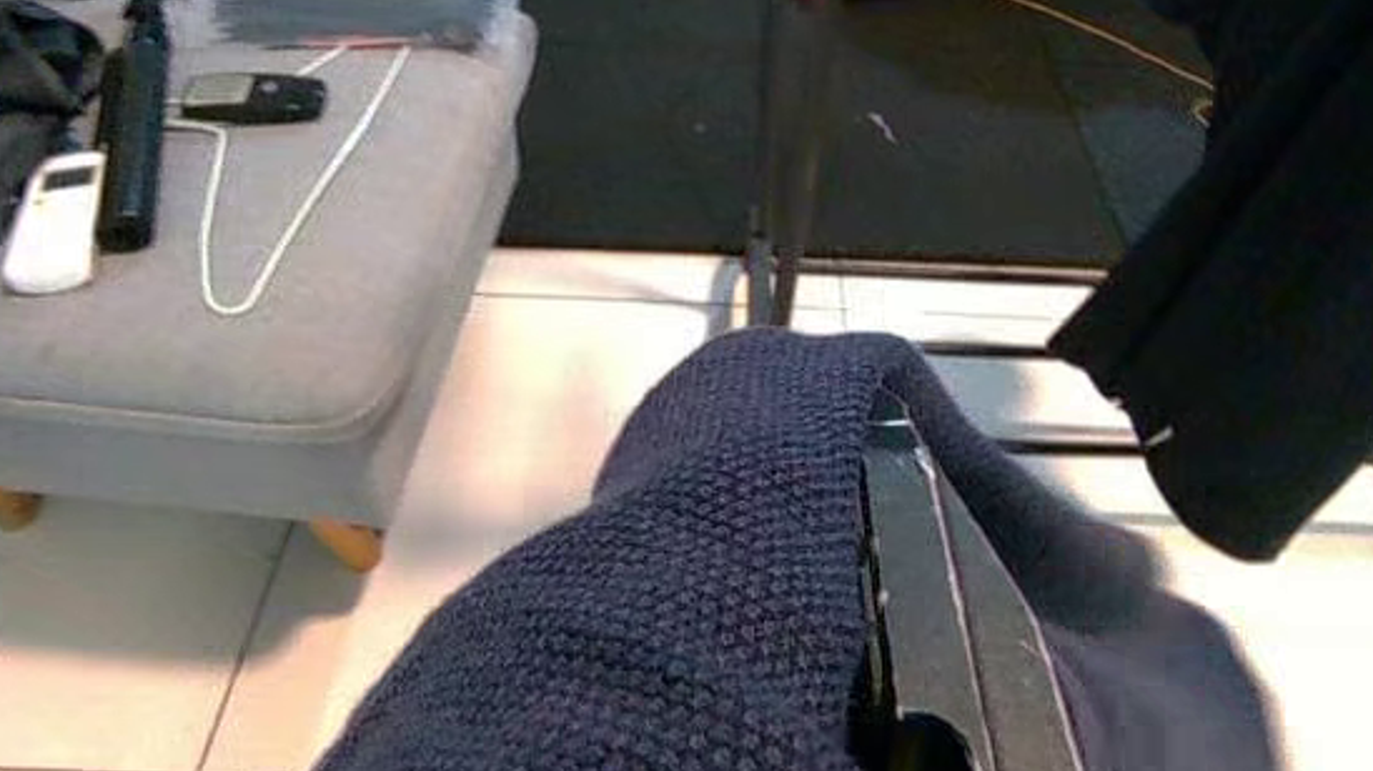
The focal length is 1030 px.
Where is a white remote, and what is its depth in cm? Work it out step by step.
Location: (53, 234)
Edge pixels: (16, 218), (93, 227)
Span in the image = sqrt((93 - 16)^2 + (227 - 218)^2) = 78 px
Real span ≈ 5.6 cm
Distance = focal length * real span / span in the image = 1030 * 5.6 / 78 = 73.9 cm
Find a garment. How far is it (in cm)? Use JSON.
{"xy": [620, 709], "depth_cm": 6.6}
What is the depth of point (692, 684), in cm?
6.7
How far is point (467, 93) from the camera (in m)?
0.93
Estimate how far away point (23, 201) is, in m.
0.76
